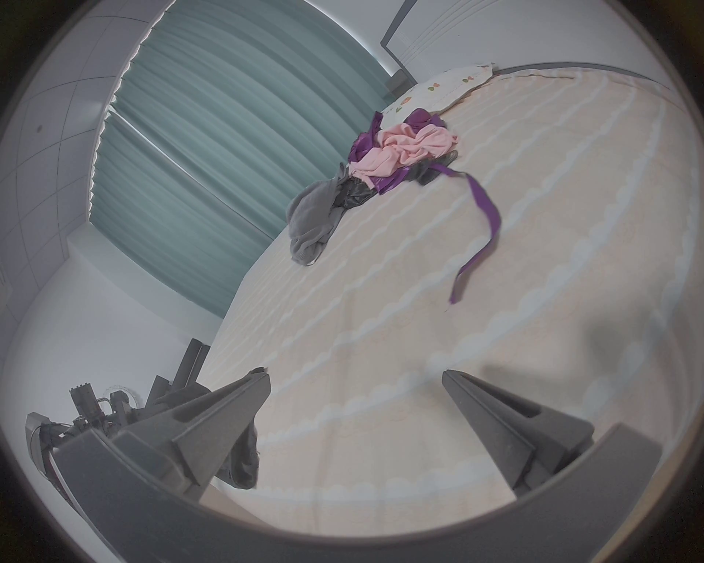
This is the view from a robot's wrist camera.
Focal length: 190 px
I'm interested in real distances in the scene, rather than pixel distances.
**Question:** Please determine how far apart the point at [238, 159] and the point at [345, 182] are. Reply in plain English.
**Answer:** Close to 140.1 centimeters.

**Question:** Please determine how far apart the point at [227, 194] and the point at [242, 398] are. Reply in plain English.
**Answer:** Close to 190.2 centimeters.

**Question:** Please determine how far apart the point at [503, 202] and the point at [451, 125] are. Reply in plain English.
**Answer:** Close to 35.9 centimeters.

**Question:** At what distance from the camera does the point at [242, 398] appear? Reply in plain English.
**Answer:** I'd estimate 6.4 centimeters.

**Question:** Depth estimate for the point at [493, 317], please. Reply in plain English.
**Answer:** I'd estimate 11.5 centimeters.

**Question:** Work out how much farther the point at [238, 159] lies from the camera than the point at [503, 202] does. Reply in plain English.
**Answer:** Looks like 109.3 centimeters.

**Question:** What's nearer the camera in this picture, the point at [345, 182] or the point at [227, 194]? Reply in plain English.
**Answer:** Pretty sure it's the point at [345, 182].

